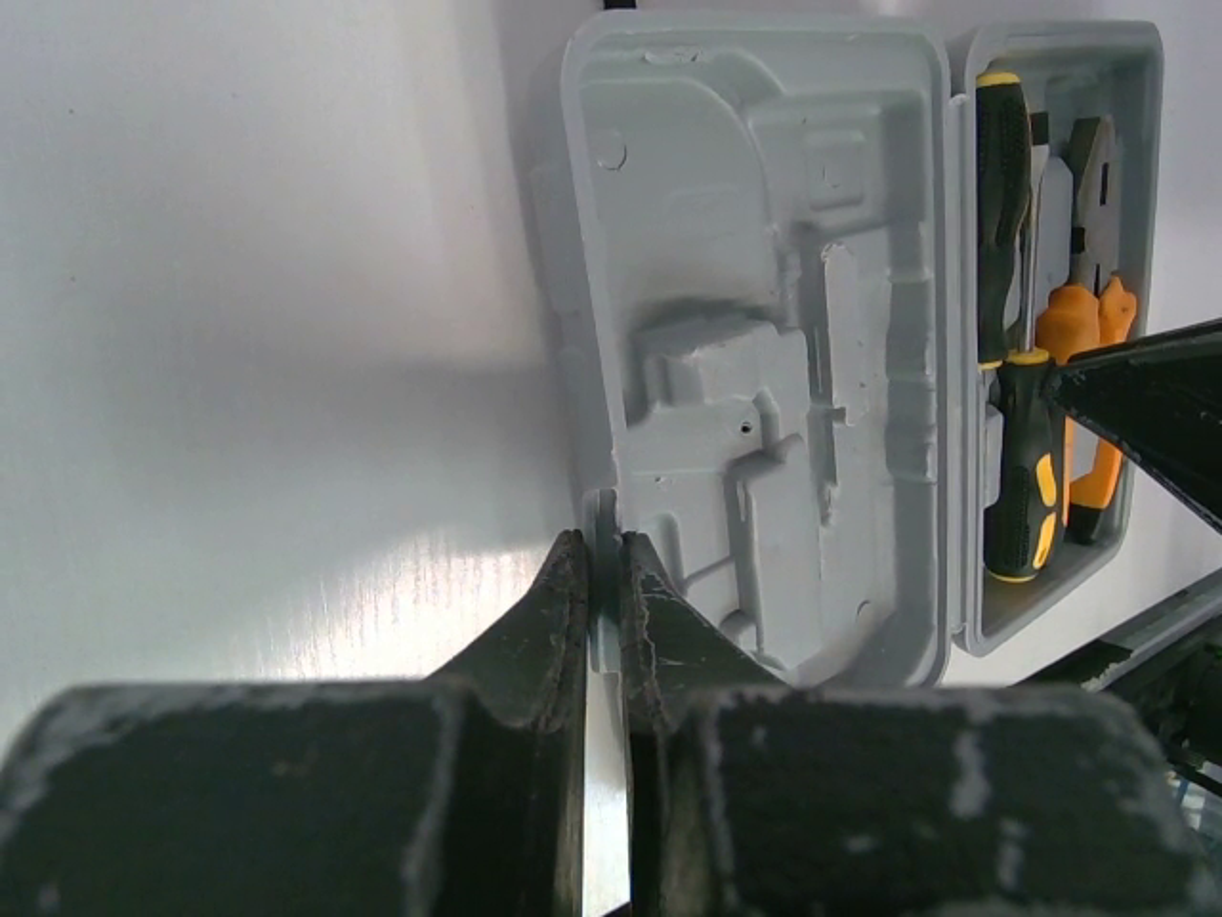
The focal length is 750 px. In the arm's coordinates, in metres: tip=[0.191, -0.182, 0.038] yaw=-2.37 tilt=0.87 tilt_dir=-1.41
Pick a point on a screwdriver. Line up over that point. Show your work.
Screwdriver: at (1020, 524)
Going straight down, the gripper lands at: (605, 552)
Offset right in the picture ~ 0.178 m
Offset up in the picture ~ -0.027 m (measured parallel to the ground, though from here the point appears above the landing spot)
Picture right, in the arm's axes = (cos(yaw), sin(yaw)) = (cos(-2.37), sin(-2.37)) = (-0.717, -0.697)
Picture up, in the arm's axes = (-sin(yaw), cos(yaw)) = (0.697, -0.717)
Move = offset right * picture right + offset up * picture up = 0.178 * (-0.717, -0.697) + (-0.027) * (0.697, -0.717) = (-0.146, -0.105) m
New position = tip + move = (0.191, -0.182) + (-0.146, -0.105) = (0.045, -0.287) m
Length of the move = sqrt((-0.146)**2 + (-0.105)**2) = 0.180 m
Lined up to begin with (within 0.02 m)? 0.180 >= 0.02, so no
